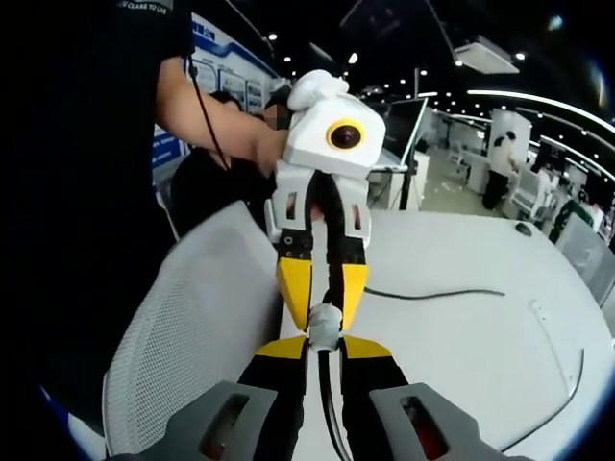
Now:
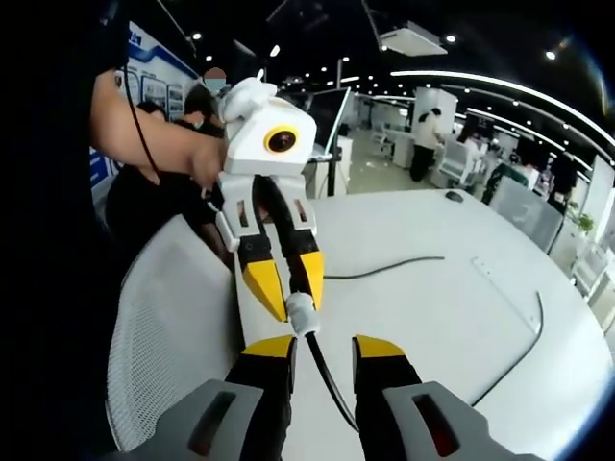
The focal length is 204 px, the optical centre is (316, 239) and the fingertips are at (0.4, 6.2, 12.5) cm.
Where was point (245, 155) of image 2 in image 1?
[305, 145]
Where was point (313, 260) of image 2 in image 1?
[356, 272]
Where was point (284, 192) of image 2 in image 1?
[343, 194]
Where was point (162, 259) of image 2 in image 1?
[216, 240]
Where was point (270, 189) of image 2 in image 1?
[328, 188]
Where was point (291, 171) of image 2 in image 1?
[354, 172]
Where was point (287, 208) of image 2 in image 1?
[342, 212]
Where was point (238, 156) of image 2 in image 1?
[298, 145]
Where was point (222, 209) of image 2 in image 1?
[271, 197]
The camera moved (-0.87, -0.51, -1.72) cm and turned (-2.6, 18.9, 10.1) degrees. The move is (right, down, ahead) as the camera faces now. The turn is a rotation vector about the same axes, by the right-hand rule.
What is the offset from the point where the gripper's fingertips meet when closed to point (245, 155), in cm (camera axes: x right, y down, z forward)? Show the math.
Same point in image 1: (305, 145)
Lens distortion: too large to triangulate
Depth ≈ 13.5 cm
Right of the camera ≈ -5.3 cm
Down from the camera ≈ -6.2 cm
From the fingertips = (right, down, depth) - fingertips = (-5.3, -6.2, 13.5) - (0.4, 6.2, 12.5) = (-5.7, -12.4, 1.0) cm
Is that point where the fingertips would close? no
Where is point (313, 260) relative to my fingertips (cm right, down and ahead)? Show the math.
Same point in image 1: (356, 272)
Lens distortion: too large to triangulate
Depth ≈ 15.5 cm
Right of the camera = (x - centre x) · depth / focal length = (313 - 316) · 15.5 / 204 = -0.2 cm
Down from the camera = (y - centre y) · depth / focal length = (260 - 239) · 15.5 / 204 = 1.6 cm
From the fingertips = (right, down, depth) - fingertips = (-0.2, 1.6, 15.5) - (0.4, 6.2, 12.5) = (-0.6, -4.6, 3.0) cm
Is that point where the fingertips would close? no
